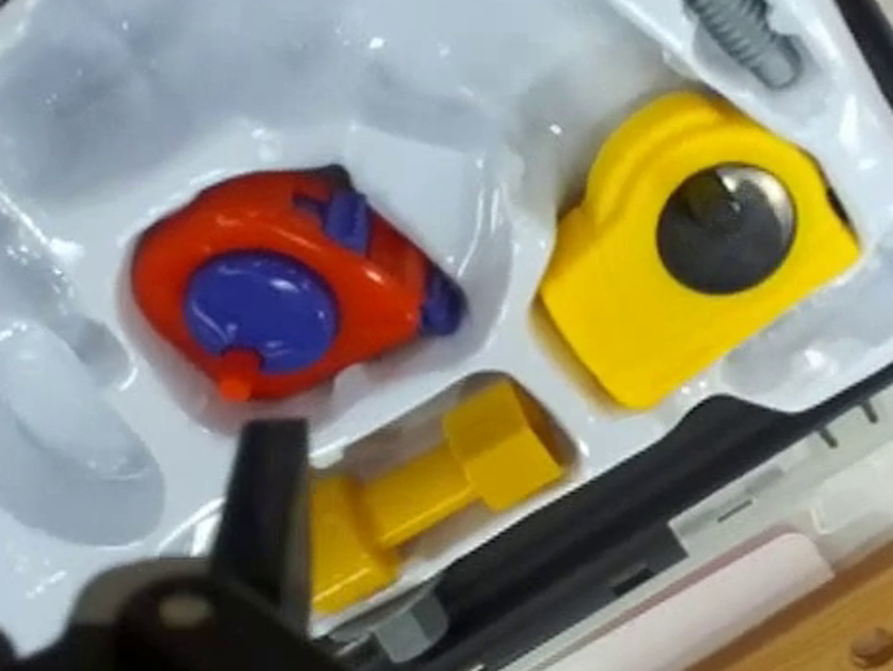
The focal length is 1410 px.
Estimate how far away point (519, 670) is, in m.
0.36
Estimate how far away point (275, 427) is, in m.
0.15
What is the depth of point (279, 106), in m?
0.30
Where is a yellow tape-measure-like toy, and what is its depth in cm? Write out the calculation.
Pixel: (648, 314)
Endpoints: (547, 327), (801, 150)
Size in pixels = sqrt((801 - 547)^2 + (327 - 150)^2) = 310 px
Physical size: about 6.4 cm
Depth = focal length * physical size / size in pixels = 1410 * 6.4 / 310 = 29.1 cm
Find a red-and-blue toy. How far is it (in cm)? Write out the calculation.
Pixel: (342, 320)
Endpoints: (155, 334), (397, 231)
Size in pixels = sqrt((397 - 155)^2 + (334 - 231)^2) = 263 px
Physical size: about 5.9 cm
Depth = focal length * physical size / size in pixels = 1410 * 5.9 / 263 = 31.6 cm
